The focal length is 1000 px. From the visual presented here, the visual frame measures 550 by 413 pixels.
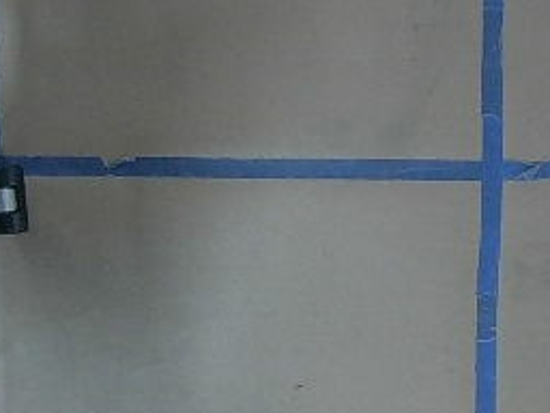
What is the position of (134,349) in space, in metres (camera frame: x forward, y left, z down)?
(0.504, 0.069, 0.071)

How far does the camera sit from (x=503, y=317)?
47.8cm

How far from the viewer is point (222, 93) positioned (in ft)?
1.589

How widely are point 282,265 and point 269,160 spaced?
0.052 m

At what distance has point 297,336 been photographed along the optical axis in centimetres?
49.3

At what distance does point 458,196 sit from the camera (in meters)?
0.474

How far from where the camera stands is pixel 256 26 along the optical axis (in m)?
0.478

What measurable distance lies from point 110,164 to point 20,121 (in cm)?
4.8

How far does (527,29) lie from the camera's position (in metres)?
0.461

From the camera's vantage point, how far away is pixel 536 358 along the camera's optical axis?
47.8 centimetres

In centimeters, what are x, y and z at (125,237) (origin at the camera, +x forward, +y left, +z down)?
(49.9, 7.2, 1.5)

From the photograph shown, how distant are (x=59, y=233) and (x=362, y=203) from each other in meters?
0.149

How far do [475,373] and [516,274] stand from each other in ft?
0.175

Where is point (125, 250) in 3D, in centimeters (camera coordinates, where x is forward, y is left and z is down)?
(49.9, 7.2, 2.2)

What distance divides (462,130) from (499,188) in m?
0.033

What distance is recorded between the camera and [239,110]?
1.588 ft

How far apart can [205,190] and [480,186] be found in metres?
0.133

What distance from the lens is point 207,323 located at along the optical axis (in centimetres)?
49.8
